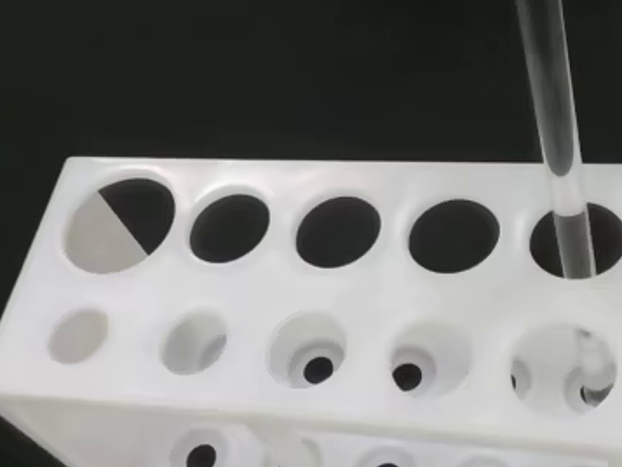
distance from the spot at pixel (37, 368) to the white test tube rack at (408, 413) is roughly 9 centimeters
The spot at pixel (382, 201) lies at roughly 25 centimeters from the camera.
The segment joining the spot at pixel (382, 201) and the spot at pixel (290, 211) has a length of 2 centimeters.
As the crow flies, the spot at pixel (467, 74) to the spot at pixel (467, 227) is 7 centimeters.
